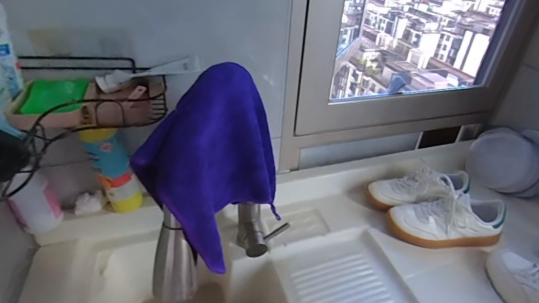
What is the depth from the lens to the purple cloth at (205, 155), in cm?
40.1
